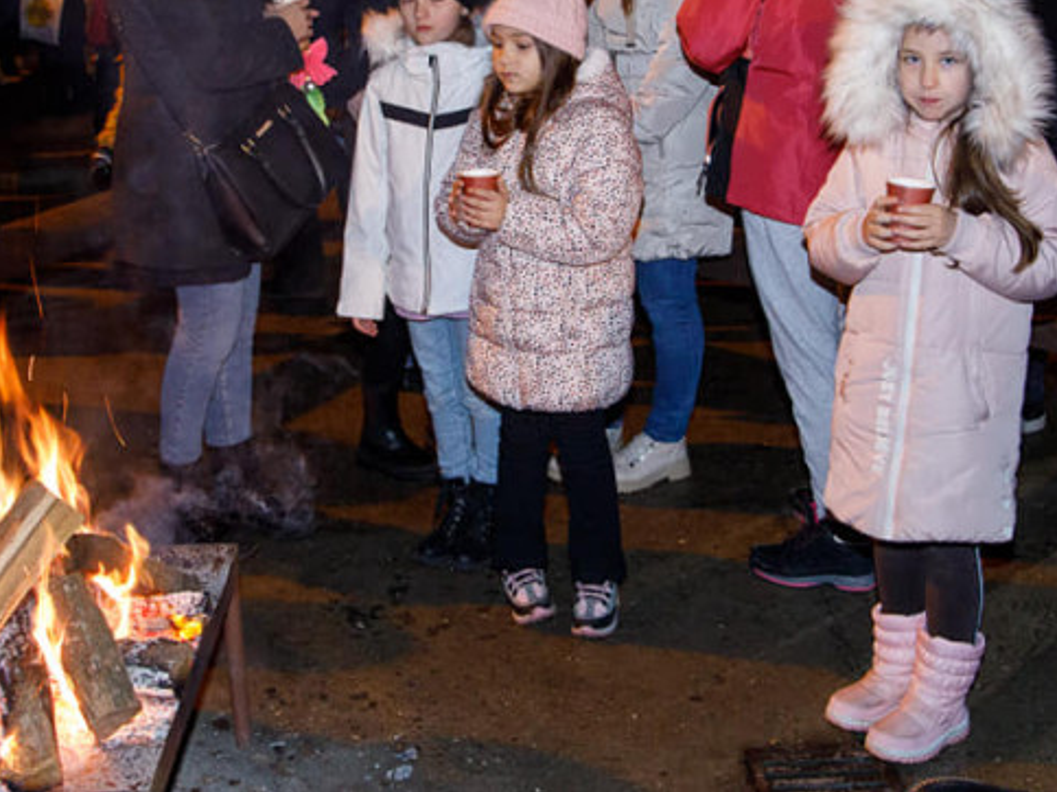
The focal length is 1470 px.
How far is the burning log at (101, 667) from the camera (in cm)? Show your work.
Opposite edges: (54, 575), (121, 728)
Real size ≈ 37.3 cm
Apparent size = √((121 - 54)² + (728 - 575)²) = 167 px
Distance = focal length × real size / apparent size = 1470 × 37.3 / 167 = 328.3 cm
